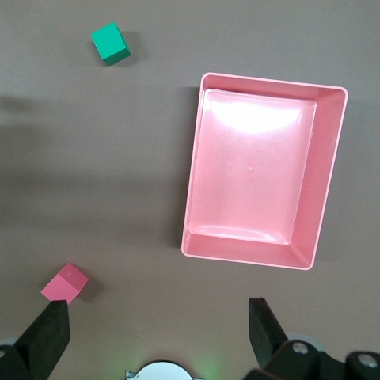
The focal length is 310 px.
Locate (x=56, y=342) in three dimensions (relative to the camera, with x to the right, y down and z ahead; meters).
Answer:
(-0.059, 0.068, 0.132)

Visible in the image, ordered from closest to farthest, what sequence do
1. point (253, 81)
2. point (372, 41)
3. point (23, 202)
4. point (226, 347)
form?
point (253, 81) → point (372, 41) → point (23, 202) → point (226, 347)

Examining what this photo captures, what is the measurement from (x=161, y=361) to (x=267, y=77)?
0.668 meters

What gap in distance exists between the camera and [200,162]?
625mm

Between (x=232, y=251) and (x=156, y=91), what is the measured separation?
34.5 centimetres

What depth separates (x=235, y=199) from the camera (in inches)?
25.11

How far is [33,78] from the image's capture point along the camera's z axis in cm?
59.7

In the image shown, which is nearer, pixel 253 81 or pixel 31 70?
pixel 253 81

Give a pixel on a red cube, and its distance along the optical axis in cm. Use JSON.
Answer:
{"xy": [65, 284], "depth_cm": 61.9}

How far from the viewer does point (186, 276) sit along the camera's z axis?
674 mm

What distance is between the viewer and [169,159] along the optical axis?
0.625m

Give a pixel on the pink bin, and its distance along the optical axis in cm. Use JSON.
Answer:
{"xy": [259, 170], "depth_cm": 62.5}

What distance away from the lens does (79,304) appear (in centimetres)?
69.1

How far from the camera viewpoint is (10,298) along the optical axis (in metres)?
0.692

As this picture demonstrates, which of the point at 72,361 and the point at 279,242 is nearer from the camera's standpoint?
the point at 279,242

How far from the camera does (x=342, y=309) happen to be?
684 mm

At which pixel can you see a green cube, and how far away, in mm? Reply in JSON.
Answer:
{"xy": [110, 43], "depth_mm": 538}

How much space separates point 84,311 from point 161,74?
54.9 centimetres

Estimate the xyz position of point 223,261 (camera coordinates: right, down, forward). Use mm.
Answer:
(72, 155, 666)

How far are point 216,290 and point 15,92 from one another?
59.2cm
